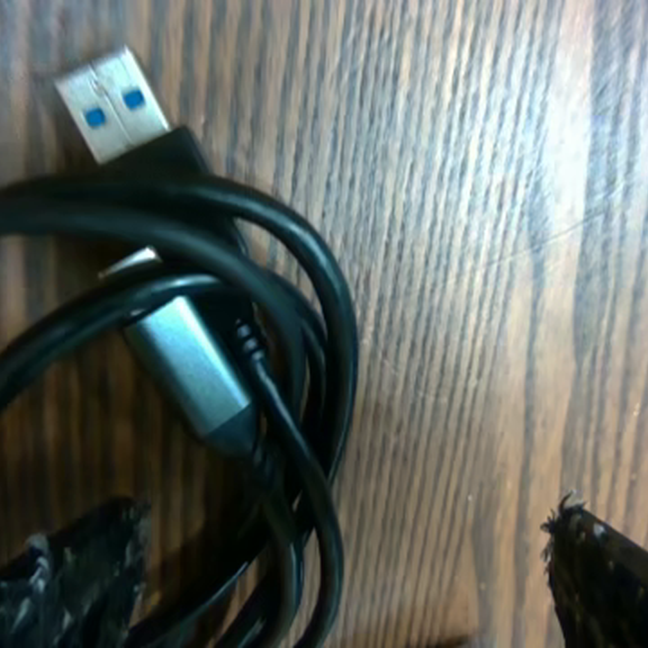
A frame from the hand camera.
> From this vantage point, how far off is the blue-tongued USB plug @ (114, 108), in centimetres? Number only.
8.4
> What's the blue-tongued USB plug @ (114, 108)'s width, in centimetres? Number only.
1.2
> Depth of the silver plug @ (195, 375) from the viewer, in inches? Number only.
3.3
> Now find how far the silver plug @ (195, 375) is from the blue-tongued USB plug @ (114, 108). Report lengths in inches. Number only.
1.6
